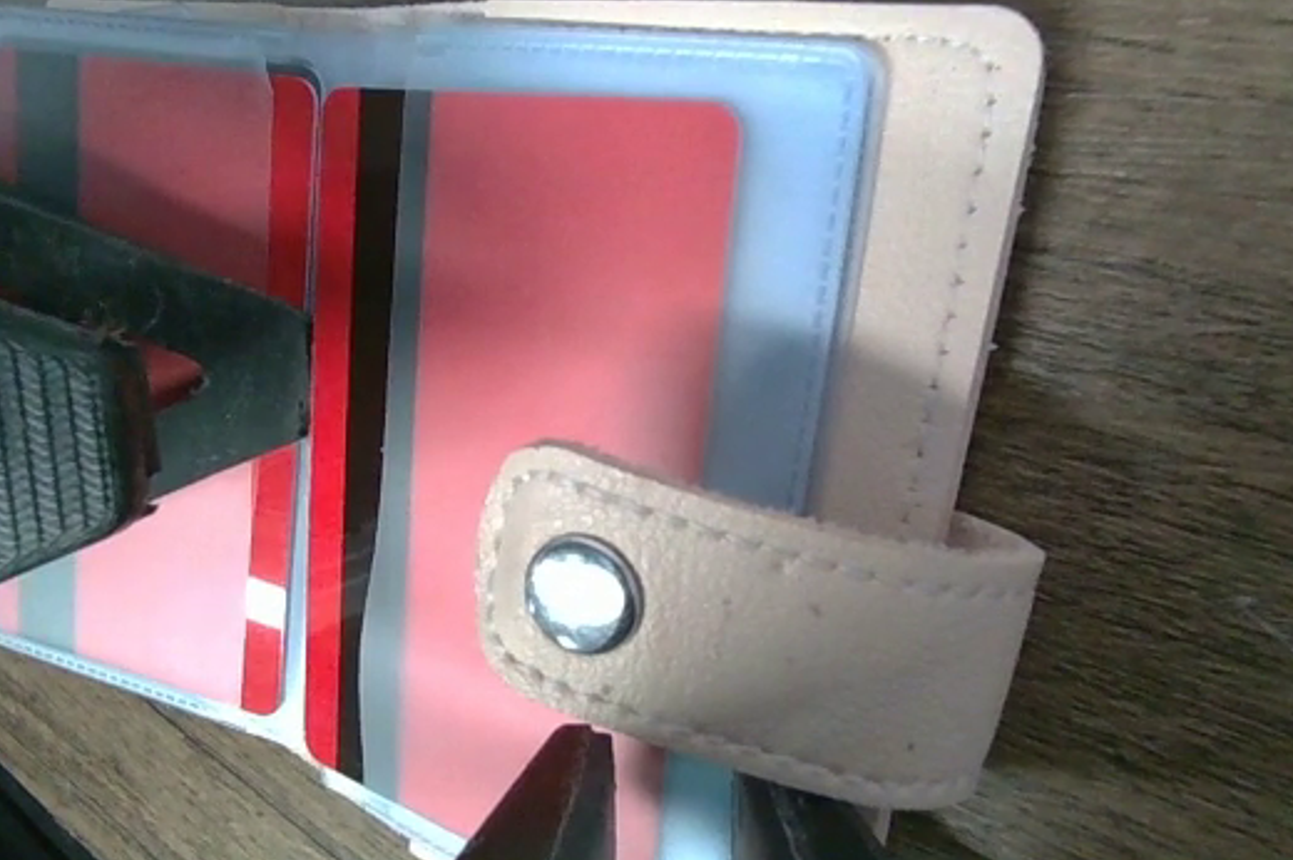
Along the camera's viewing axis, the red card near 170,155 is 4.9 in out.
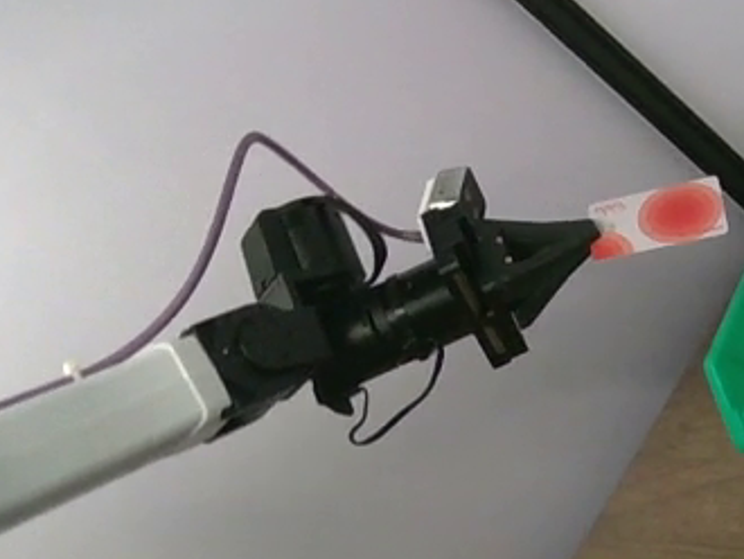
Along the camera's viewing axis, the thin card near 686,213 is 21.6 in out.
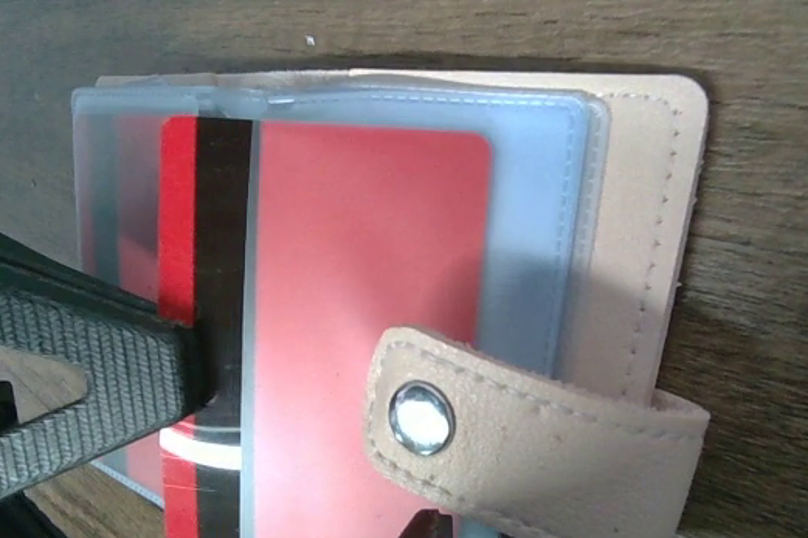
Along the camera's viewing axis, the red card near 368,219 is 3.5 in out.
